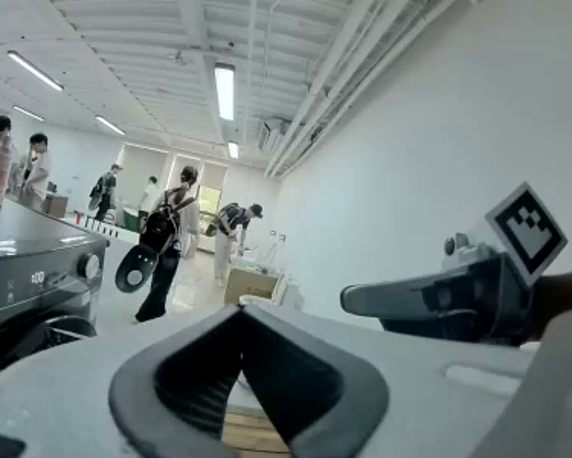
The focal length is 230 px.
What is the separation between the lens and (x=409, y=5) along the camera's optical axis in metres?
1.07

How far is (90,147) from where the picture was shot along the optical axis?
3.78 metres

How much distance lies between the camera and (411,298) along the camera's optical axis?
15.2 cm

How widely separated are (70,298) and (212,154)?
15.202 ft

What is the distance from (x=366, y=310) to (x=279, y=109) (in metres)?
3.48

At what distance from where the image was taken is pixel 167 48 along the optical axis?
178.2 centimetres

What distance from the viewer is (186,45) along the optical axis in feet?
5.92

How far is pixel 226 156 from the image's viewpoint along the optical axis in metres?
4.67

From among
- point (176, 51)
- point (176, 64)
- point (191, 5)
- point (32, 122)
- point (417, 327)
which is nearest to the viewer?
point (417, 327)

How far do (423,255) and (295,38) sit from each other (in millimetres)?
2002

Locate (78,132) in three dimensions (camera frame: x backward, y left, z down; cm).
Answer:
(-362.5, 464.1, -209.4)

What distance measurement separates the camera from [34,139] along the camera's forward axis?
159.2 cm

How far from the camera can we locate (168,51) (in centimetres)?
193.0

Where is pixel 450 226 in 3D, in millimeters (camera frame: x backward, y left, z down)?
(-1120, -854, 10)

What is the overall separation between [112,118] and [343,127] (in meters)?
4.70

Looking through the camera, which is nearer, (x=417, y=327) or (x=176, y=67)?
(x=417, y=327)

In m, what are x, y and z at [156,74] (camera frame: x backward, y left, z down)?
(-2.451, 1.763, -2.163)

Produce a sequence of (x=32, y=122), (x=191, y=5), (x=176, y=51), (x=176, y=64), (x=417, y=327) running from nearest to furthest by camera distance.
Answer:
1. (x=417, y=327)
2. (x=191, y=5)
3. (x=176, y=51)
4. (x=176, y=64)
5. (x=32, y=122)

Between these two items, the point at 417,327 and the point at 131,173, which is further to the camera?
the point at 131,173

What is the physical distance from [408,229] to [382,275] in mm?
359

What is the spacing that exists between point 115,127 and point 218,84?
3545 millimetres

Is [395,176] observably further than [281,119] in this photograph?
No

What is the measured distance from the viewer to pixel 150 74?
2.44m
